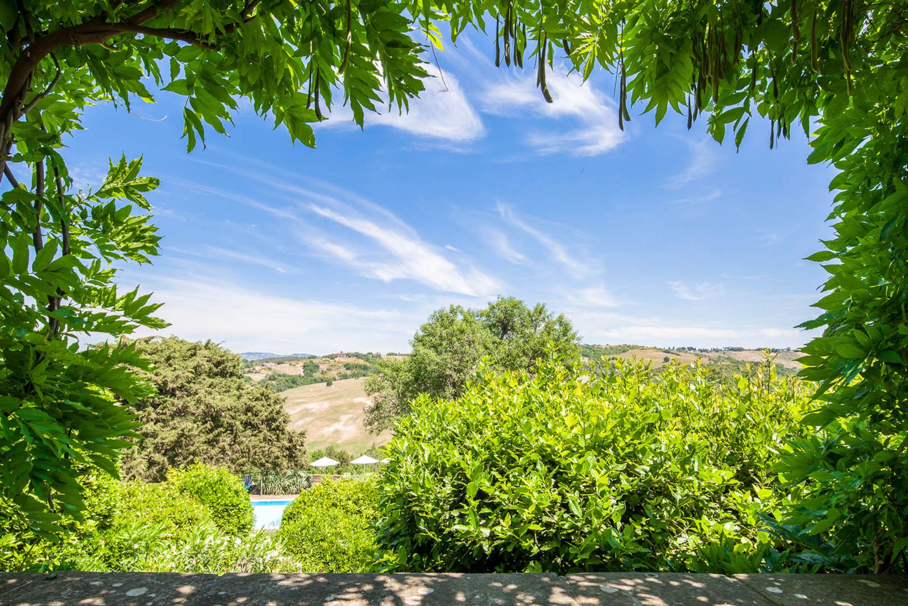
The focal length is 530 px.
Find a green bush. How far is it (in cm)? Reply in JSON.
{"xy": [589, 472], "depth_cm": 309.3}
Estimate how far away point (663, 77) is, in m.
2.38
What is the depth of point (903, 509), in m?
2.50
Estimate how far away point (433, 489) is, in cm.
329.1
